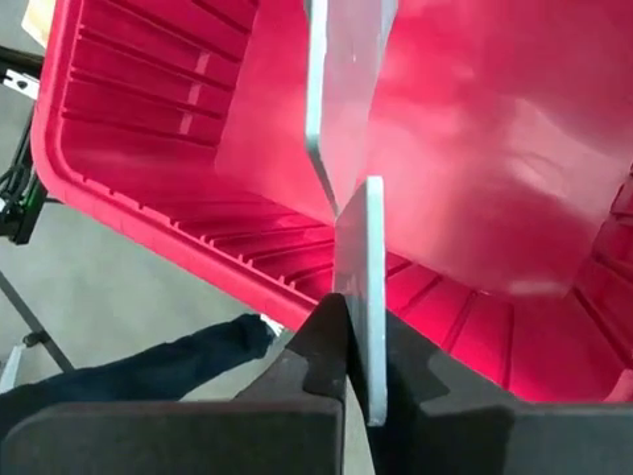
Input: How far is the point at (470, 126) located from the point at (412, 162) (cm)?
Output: 4.3 centimeters
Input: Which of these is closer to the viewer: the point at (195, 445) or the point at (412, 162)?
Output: The point at (195, 445)
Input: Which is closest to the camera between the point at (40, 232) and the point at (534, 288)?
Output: The point at (534, 288)
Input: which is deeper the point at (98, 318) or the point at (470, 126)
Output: The point at (98, 318)
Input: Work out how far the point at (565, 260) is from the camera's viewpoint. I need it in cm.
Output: 25.8 centimeters
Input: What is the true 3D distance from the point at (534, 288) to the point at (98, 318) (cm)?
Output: 173.0 centimeters
